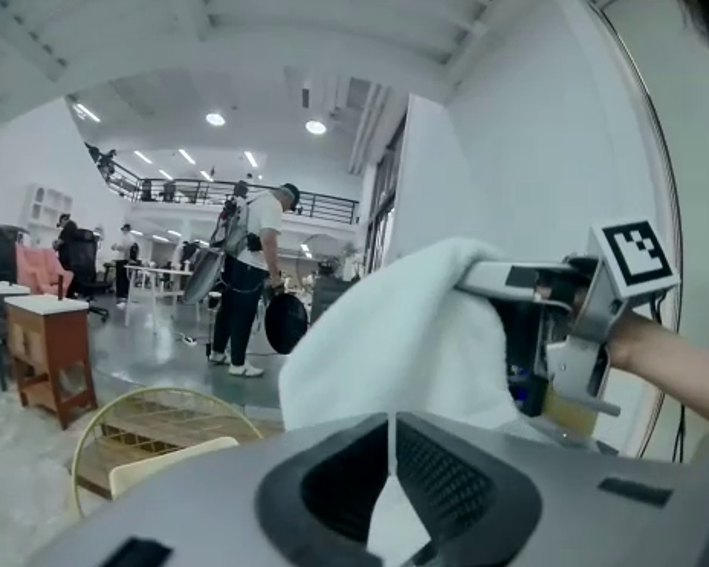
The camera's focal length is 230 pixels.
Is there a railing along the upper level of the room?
Yes, there is.

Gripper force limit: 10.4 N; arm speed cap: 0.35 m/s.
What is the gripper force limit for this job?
10.4 N

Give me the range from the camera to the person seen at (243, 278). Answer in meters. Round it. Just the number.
1.7

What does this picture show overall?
A wide-angle view of a bright, high-ceilinged workspace, with gripper hardware and a white cloth up close and people and furniture behind.

